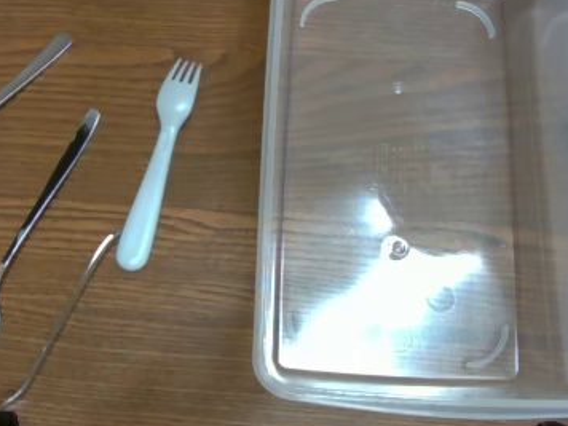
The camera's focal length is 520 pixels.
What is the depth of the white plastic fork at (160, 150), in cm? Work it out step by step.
Real span ≈ 15.9 cm
Endpoints: (126, 270), (186, 61)
Apparent span = √((186 − 126)² + (270 − 61)²) = 217 px
Depth = focal length × real span ÷ apparent span = 520 × 15.9 ÷ 217 = 38.1 cm
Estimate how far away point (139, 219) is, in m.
0.35
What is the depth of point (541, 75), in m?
0.38
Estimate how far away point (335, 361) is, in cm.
33.6
